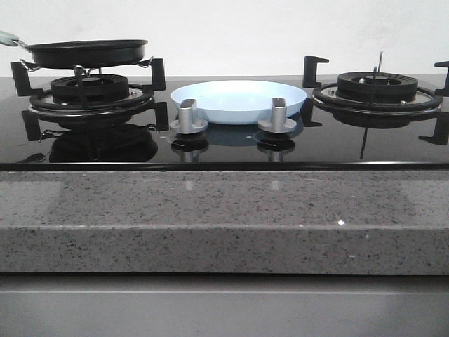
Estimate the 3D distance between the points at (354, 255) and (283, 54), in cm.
61.4
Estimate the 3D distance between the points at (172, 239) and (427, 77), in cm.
77.6
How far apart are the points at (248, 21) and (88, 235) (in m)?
0.640
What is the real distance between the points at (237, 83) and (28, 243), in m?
0.399
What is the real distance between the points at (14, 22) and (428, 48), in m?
0.914
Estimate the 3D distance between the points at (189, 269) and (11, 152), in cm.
81.9
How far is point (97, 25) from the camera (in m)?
0.758
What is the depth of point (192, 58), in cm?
77.6
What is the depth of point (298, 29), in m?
0.750
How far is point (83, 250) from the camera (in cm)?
24.3
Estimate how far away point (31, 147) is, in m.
0.865
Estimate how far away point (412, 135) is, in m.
0.826
